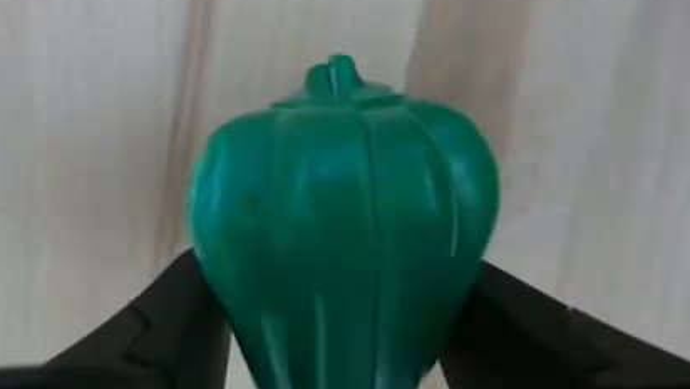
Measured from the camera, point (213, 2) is 0.107 metres away.
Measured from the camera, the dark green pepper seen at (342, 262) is 0.084 metres away.
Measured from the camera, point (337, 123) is 0.084 metres away.
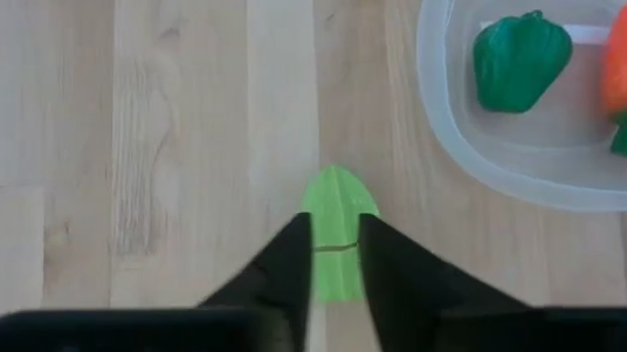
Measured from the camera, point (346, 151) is 0.248 metres away.
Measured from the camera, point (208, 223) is 0.248 metres away.
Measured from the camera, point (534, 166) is 0.244 metres away.
